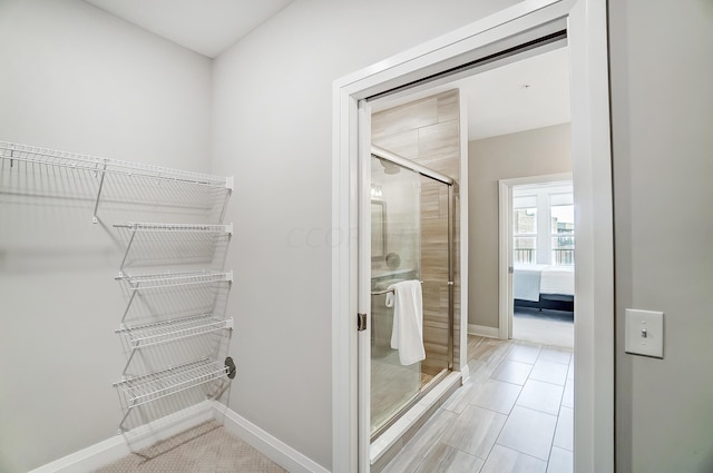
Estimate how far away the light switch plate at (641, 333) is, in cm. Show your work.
Edge pixels: (644, 309), (644, 356)
Real span ≈ 12.1 cm
Apparent span = 356 - 309 = 47 px
Focal length ≈ 310 px
Distance from the camera = focal length · real span / apparent span = 310 · 12.1 / 47 = 79.8 cm
